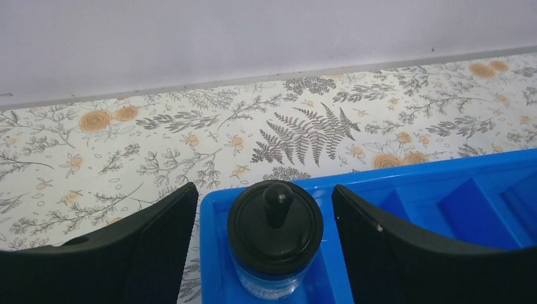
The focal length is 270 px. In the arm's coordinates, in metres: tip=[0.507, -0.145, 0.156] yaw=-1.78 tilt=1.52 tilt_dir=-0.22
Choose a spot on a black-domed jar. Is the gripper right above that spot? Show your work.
Black-domed jar: at (275, 237)
Going straight down, the gripper lands at: (265, 189)
Offset right in the picture ~ 0.006 m
Offset up in the picture ~ -0.016 m
Picture right, in the arm's axes = (cos(yaw), sin(yaw)) = (cos(-1.78), sin(-1.78)) = (-0.208, -0.978)
Picture up, in the arm's axes = (-sin(yaw), cos(yaw)) = (0.978, -0.208)
Move = offset right * picture right + offset up * picture up = 0.006 * (-0.208, -0.978) + (-0.016) * (0.978, -0.208) = (-0.017, -0.003) m
Target = tip + move = (0.507, -0.145) + (-0.017, -0.003) = (0.490, -0.148) m
Length of the move = sqrt((-0.017)**2 + (-0.003)**2) = 0.017 m
Lined up (within 0.02 m)? 0.017 < 0.02, so yes
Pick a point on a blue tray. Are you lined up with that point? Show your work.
Blue tray: at (443, 190)
Going straight down, the gripper lands at: (265, 189)
Offset right in the picture ~ 0.184 m
Offset up in the picture ~ 0.061 m
Picture right, in the arm's axes = (cos(yaw), sin(yaw)) = (cos(-1.78), sin(-1.78)) = (-0.208, -0.978)
Picture up, in the arm's axes = (-sin(yaw), cos(yaw)) = (0.978, -0.208)
Move = offset right * picture right + offset up * picture up = 0.184 * (-0.208, -0.978) + 0.061 * (0.978, -0.208) = (0.021, -0.193) m
Target = tip + move = (0.507, -0.145) + (0.021, -0.193) = (0.528, -0.338) m
Length of the move = sqrt(0.021**2 + (-0.193)**2) = 0.194 m
Lined up (within 0.02 m)? 0.194 >= 0.02, so no
